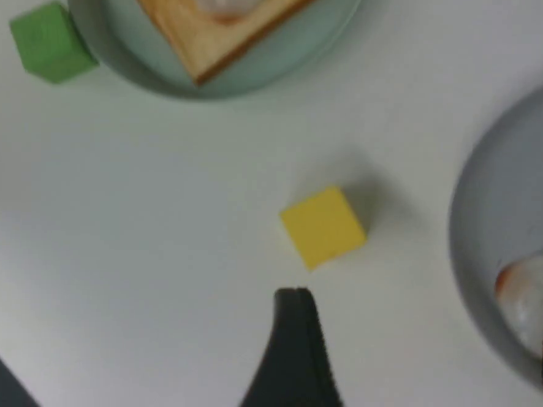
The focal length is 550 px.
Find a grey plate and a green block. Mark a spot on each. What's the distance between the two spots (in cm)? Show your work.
Grey plate: pixel (520, 211), depth ≈ 29.3 cm
Green block: pixel (57, 58), depth ≈ 33.5 cm
Offset in the image plane ≈ 27.0 cm
Depth offset = 33.5 - 29.3 = 4.2 cm
Distance = √(offset in the image plane² + depth offset²) = √(27.0² + 4.2²) = 27.3 cm
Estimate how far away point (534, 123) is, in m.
0.29
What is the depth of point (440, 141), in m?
0.31
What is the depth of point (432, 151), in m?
0.31
